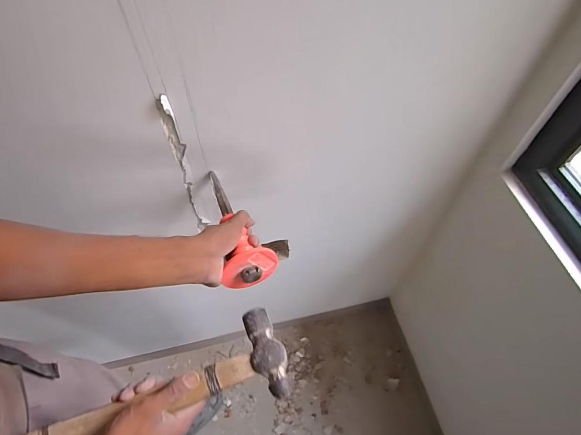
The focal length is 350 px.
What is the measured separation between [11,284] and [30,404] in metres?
0.240

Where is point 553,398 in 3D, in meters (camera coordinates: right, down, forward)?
(0.629, 0.435, 0.846)

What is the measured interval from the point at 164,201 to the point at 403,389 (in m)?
1.109

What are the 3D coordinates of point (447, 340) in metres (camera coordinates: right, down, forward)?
(0.461, 0.363, 1.040)

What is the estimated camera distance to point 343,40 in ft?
1.537

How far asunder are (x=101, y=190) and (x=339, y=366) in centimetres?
108.1

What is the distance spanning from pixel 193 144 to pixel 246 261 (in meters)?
0.199

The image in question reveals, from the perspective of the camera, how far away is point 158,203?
602mm

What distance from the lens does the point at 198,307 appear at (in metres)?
1.144

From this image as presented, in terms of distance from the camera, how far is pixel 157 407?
388 millimetres

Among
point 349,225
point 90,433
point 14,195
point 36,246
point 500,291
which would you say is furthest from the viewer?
point 500,291

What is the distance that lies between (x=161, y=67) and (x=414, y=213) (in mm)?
650

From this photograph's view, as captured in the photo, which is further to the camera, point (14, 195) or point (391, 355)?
point (391, 355)

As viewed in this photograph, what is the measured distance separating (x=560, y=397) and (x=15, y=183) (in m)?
1.188

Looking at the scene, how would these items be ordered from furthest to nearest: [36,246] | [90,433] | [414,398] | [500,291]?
[414,398] > [500,291] > [90,433] > [36,246]

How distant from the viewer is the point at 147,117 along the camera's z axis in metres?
0.461

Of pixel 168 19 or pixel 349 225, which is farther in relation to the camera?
pixel 349 225

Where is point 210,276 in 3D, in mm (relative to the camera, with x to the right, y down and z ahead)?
(-94, 70, 418)

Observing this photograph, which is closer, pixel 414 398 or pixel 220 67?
pixel 220 67

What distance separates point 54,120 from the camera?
0.444 m

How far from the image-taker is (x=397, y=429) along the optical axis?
1193 millimetres

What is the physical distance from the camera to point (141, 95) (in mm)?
438

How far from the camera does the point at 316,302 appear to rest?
1.274 metres
